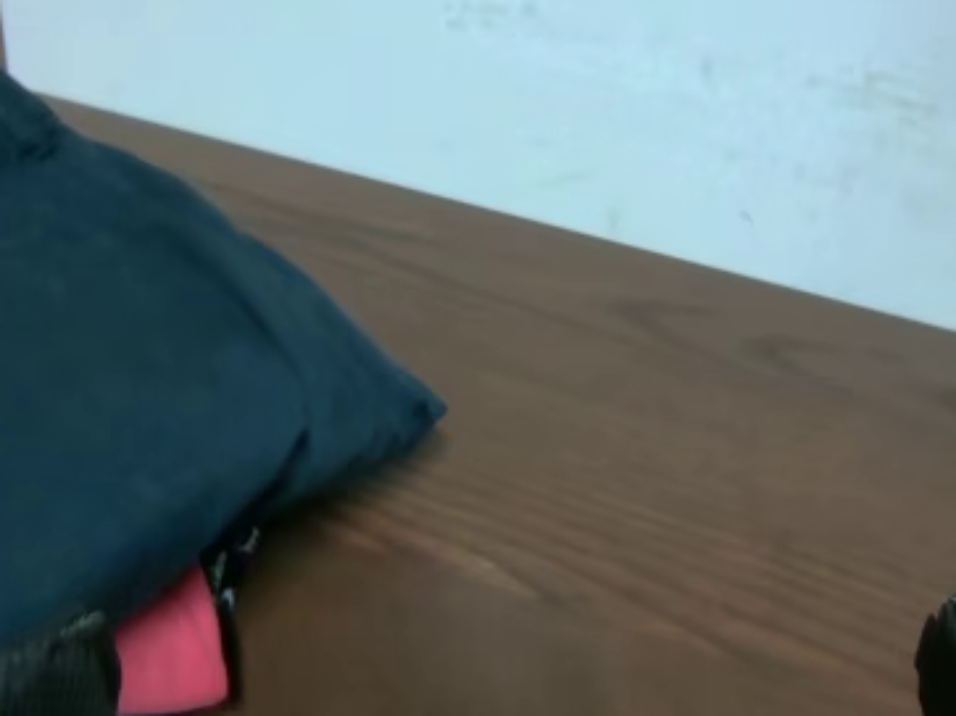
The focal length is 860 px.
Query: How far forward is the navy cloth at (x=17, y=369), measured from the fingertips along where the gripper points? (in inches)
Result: 5.5
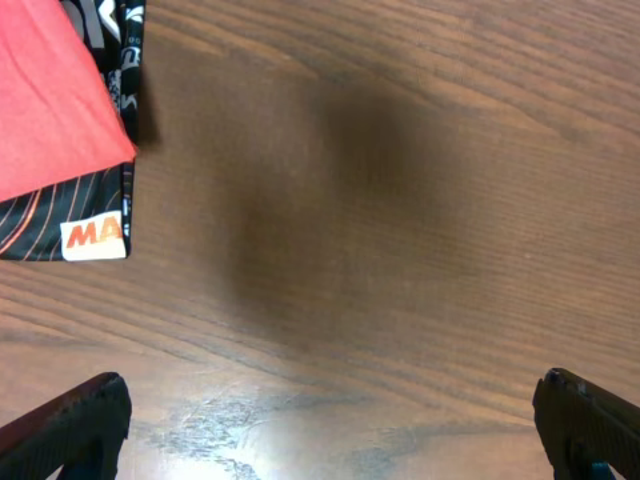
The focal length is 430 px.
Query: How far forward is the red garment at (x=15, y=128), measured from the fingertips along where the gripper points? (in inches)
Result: 4.6
